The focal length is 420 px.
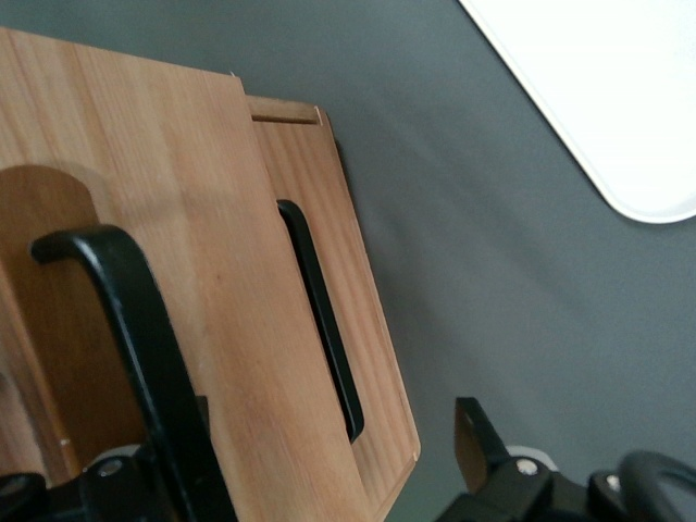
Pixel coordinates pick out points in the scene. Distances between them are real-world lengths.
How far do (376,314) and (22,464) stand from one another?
0.926 ft

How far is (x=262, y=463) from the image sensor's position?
0.176m

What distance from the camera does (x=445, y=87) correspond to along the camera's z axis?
317mm

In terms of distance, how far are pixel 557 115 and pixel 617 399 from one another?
0.695ft

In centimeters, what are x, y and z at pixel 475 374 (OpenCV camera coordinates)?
(10.6, 9.8, 36.1)

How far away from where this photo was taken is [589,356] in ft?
1.022

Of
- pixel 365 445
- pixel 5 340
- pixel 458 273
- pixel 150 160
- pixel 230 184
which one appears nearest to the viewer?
pixel 5 340

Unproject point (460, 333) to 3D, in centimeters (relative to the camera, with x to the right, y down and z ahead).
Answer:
(9.2, 6.2, 35.9)

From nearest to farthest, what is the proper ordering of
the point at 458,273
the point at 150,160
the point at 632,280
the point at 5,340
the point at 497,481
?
the point at 497,481 < the point at 5,340 < the point at 150,160 < the point at 632,280 < the point at 458,273

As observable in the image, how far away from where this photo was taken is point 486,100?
30.5 centimetres

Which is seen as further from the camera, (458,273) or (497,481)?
(458,273)

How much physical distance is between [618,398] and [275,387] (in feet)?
0.864

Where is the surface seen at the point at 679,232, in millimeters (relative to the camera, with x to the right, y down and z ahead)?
(210, -19, 266)

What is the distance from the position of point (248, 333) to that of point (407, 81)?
24.3 centimetres

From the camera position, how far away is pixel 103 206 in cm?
14.3

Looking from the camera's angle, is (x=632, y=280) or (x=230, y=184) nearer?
(x=230, y=184)

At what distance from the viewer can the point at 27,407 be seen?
0.387 feet

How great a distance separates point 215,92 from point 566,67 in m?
0.224

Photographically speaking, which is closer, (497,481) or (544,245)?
(497,481)

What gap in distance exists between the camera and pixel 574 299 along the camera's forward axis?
0.307 meters

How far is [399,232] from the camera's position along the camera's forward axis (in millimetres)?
365

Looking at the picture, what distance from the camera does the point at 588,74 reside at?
0.269 meters

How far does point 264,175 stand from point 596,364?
10.80 inches
